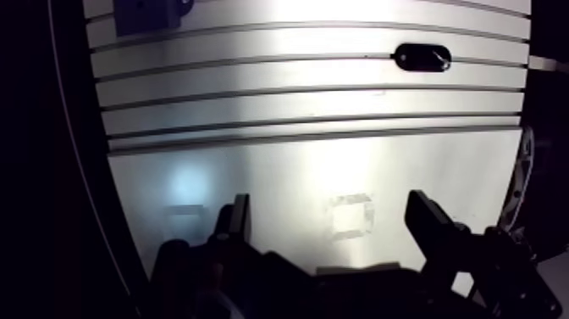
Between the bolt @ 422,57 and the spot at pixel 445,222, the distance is 41 cm.
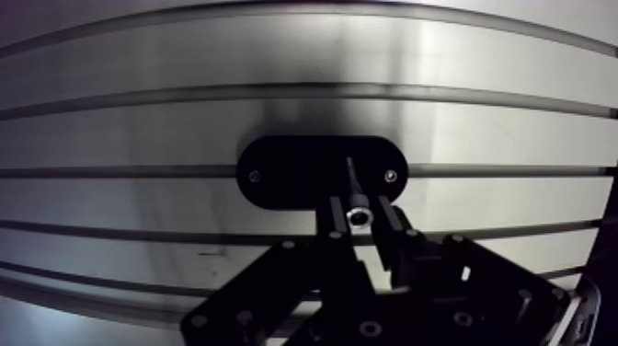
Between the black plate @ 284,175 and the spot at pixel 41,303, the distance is 28 cm.
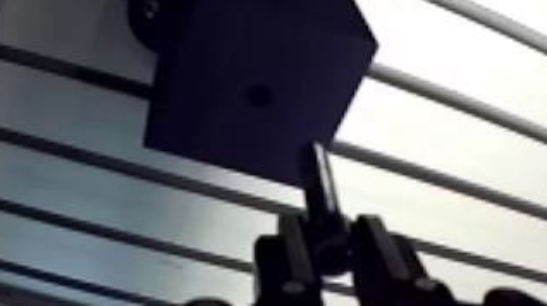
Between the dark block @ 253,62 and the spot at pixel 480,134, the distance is 17 cm.
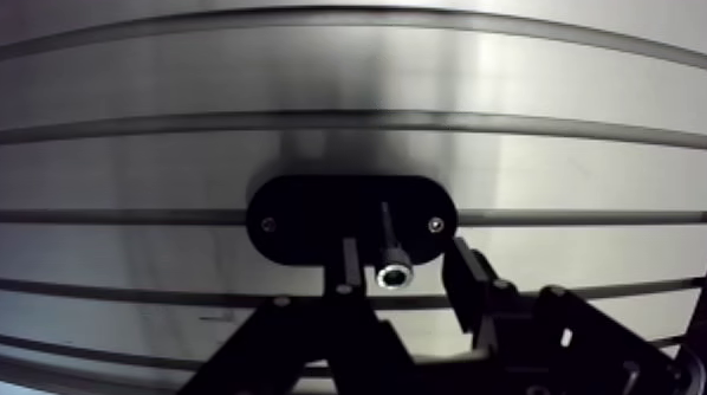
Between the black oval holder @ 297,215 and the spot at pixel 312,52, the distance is 8 cm.
